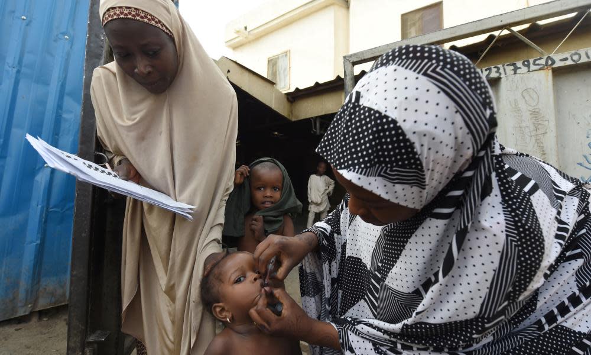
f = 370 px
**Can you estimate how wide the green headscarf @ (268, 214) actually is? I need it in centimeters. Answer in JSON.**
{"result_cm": 28.0}

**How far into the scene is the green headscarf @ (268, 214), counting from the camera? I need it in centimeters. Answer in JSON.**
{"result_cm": 135.8}

